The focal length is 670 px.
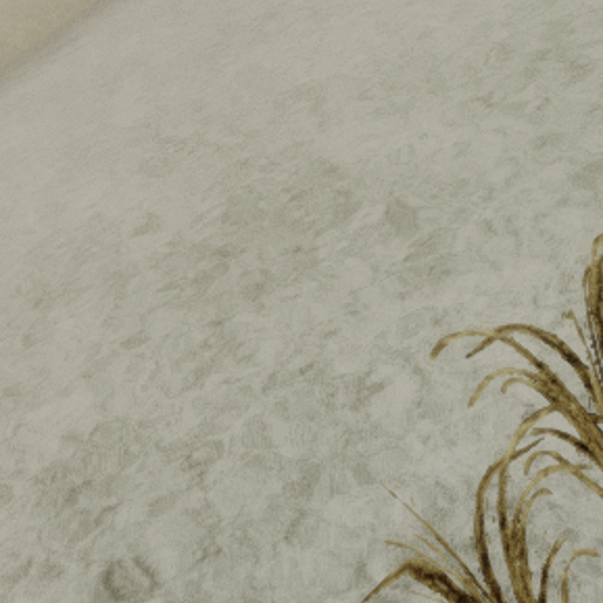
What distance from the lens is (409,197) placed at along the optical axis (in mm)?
5351

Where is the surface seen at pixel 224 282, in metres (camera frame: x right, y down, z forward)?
(-0.61, -0.20, 5.74)

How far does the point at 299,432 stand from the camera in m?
4.37

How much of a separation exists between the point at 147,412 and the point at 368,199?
2307mm

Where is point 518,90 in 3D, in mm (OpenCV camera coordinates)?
(1968, -1900, 5628)

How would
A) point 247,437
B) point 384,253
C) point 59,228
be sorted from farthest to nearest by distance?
point 59,228 → point 384,253 → point 247,437

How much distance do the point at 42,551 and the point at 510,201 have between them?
3.78 metres

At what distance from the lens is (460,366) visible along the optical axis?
408 cm

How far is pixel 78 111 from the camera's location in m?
10.2

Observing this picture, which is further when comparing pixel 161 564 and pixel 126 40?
pixel 126 40

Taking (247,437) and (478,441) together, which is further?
(247,437)

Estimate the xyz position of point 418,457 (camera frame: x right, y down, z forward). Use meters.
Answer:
(0.66, 0.82, 3.85)

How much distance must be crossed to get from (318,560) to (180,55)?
837cm

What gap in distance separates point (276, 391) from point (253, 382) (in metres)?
0.22

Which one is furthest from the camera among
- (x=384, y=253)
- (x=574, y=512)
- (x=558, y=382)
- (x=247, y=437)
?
(x=384, y=253)

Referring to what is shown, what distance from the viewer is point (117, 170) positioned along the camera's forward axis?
8.21 meters

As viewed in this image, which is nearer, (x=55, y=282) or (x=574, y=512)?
(x=574, y=512)

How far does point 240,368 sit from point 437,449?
1.68 meters

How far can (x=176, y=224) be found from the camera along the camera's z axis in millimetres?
6735

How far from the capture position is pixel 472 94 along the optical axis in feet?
19.4

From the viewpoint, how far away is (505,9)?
675cm

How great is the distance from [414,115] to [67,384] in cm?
372

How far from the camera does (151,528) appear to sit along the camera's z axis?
4.47m
